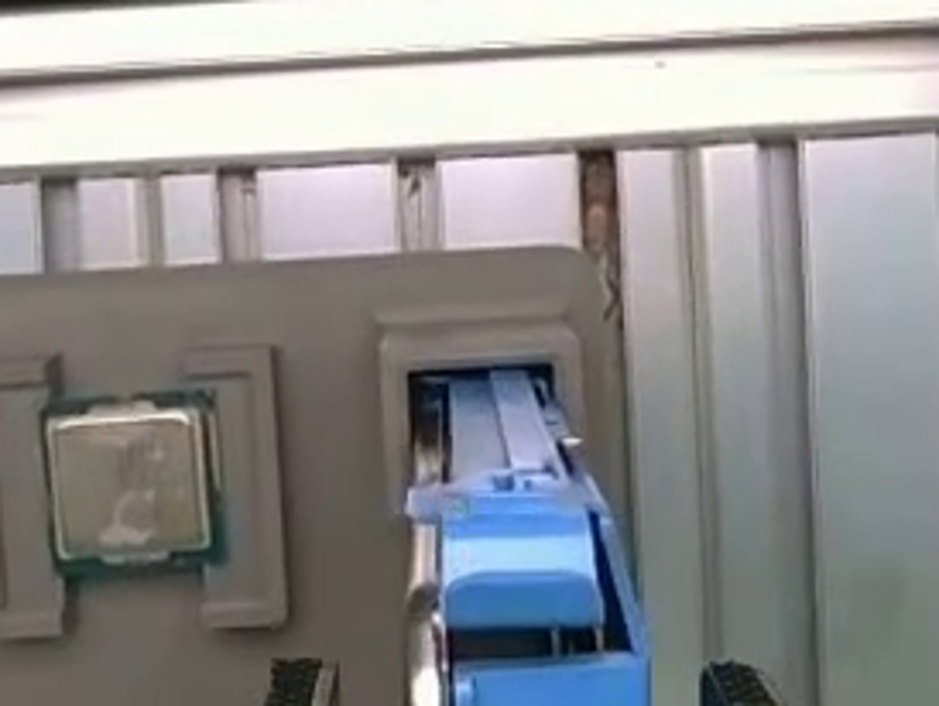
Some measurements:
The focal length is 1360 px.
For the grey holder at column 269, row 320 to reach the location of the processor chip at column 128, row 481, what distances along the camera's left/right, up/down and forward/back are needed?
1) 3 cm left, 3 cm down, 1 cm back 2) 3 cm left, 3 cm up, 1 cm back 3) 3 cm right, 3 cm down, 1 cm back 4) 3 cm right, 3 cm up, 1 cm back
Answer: 1) 3 cm left, 3 cm down, 1 cm back
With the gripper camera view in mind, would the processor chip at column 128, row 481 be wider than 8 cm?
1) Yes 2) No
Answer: 2) No
